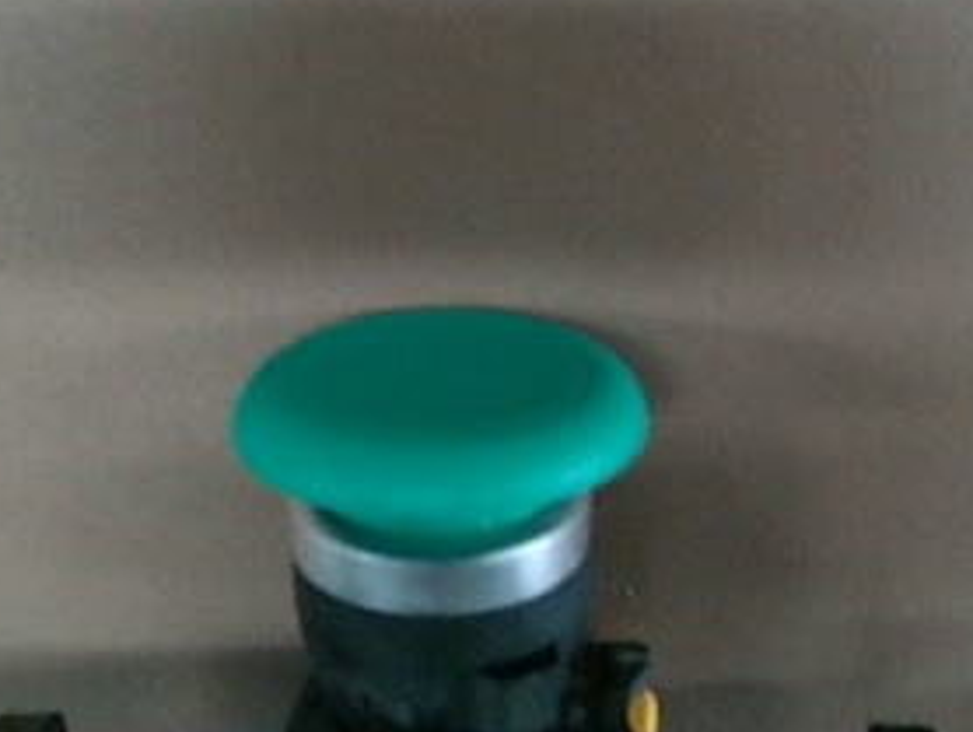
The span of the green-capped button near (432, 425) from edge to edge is 3.8 centimeters.
